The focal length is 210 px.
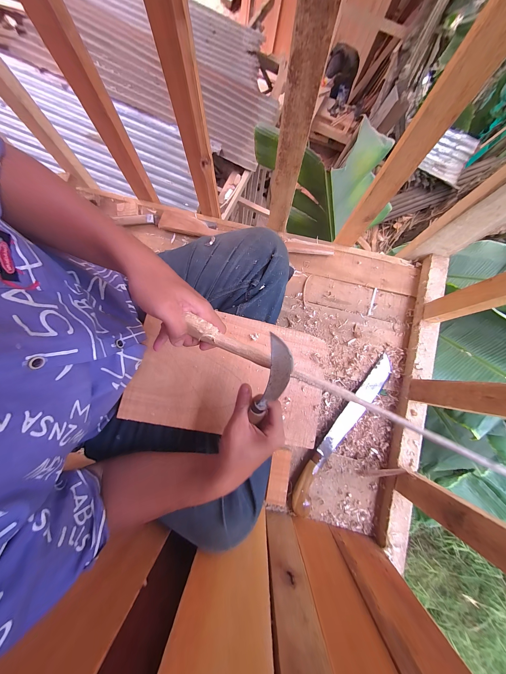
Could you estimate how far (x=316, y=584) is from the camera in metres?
0.360

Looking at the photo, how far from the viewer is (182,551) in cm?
32.4

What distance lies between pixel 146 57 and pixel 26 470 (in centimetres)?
290.3

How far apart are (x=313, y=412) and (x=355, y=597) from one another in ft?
0.924

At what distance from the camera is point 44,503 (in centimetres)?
21.5

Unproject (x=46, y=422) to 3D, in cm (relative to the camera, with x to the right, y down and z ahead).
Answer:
(-19.5, 8.1, 20.1)

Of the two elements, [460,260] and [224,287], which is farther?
[460,260]

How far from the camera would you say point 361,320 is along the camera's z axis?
57.5 centimetres

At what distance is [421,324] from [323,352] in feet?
1.074

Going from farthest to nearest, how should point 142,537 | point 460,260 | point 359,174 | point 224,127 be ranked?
point 224,127
point 460,260
point 359,174
point 142,537

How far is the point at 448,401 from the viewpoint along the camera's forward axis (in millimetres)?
407

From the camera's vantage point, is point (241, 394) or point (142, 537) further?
point (142, 537)

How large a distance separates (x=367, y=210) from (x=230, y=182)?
1578 millimetres

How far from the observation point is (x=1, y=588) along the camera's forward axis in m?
0.170

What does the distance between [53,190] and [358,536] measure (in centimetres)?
78.1

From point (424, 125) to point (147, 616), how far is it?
74.4 cm

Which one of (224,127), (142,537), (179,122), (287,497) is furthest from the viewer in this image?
(224,127)

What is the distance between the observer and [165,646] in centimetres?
21.5

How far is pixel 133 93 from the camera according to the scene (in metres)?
1.658

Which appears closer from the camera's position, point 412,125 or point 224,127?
point 412,125

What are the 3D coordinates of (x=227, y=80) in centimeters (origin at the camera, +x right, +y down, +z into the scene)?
(-22.1, -222.8, 184.7)

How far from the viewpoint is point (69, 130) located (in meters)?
1.509

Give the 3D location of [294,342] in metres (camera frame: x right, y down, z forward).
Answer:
(0.077, 0.010, 0.393)
